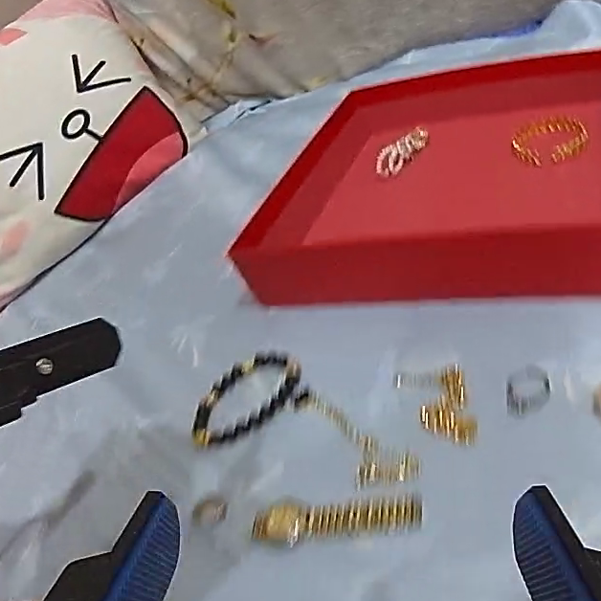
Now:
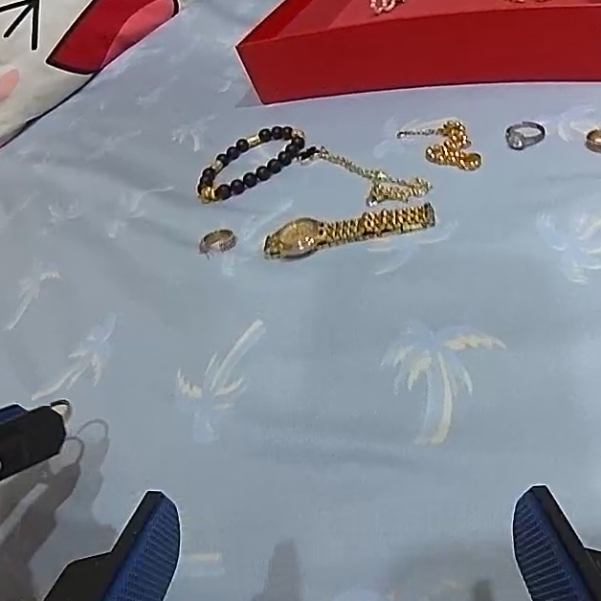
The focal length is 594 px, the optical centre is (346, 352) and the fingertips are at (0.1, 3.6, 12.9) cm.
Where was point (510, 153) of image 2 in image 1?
[509, 420]
